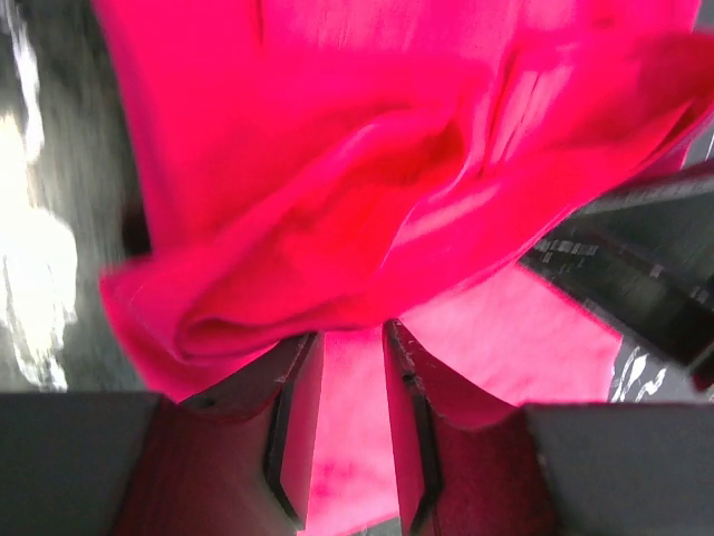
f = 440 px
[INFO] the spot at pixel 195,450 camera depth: 4.4 centimetres.
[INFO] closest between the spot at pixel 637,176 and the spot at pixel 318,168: The spot at pixel 318,168.
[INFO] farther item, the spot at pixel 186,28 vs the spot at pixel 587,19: The spot at pixel 587,19.
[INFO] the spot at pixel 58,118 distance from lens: 10.9 centimetres.
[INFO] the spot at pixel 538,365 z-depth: 22.3 centimetres.
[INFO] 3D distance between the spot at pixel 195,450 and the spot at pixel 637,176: 19.2 centimetres.
